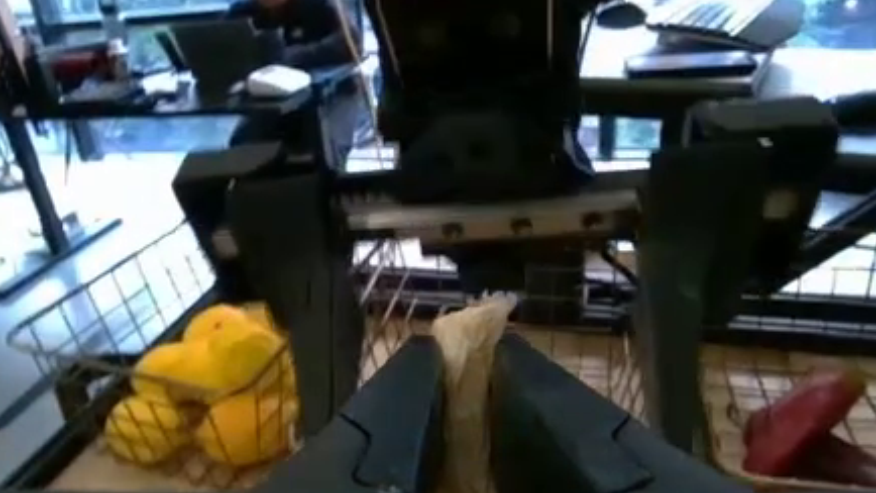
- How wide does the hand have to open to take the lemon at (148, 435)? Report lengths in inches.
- 2.5 in.
